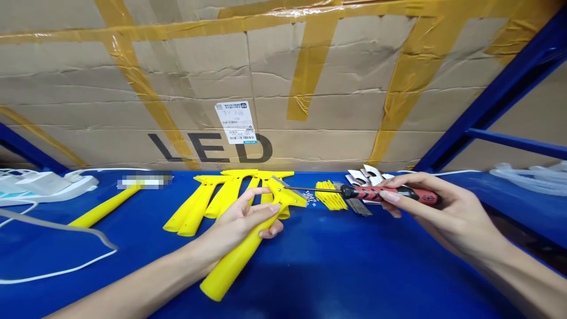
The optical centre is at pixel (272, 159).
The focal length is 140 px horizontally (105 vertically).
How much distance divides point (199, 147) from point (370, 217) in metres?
0.46

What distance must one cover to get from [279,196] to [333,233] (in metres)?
0.14

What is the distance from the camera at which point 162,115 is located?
330mm

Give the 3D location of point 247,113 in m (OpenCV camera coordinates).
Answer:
(-0.055, -0.135, 0.310)

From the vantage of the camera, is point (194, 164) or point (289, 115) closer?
point (289, 115)

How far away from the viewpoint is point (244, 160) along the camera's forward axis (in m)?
0.41

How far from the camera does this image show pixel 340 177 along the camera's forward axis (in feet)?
1.29

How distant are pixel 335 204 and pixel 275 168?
201mm

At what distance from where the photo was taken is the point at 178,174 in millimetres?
445

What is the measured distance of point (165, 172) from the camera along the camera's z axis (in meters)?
0.46

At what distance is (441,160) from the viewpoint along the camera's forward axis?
0.36m

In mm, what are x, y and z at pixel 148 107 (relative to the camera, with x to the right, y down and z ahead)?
(-282, -157, 316)

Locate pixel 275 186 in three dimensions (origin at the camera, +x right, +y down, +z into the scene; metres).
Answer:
(0.006, 0.059, 0.236)

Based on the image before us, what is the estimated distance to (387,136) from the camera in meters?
0.34

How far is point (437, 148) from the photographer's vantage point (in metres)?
0.35

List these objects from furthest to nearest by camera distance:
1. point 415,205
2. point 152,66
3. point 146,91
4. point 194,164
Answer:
point 194,164, point 146,91, point 152,66, point 415,205

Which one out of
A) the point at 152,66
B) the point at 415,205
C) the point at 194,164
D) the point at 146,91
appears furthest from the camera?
the point at 194,164

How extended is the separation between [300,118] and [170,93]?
282 millimetres

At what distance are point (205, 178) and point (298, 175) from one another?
25.8 centimetres

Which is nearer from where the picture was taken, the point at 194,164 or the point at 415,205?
the point at 415,205

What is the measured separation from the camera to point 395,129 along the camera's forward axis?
32.6 cm

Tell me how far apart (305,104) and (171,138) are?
14.35 inches

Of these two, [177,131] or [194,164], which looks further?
[194,164]
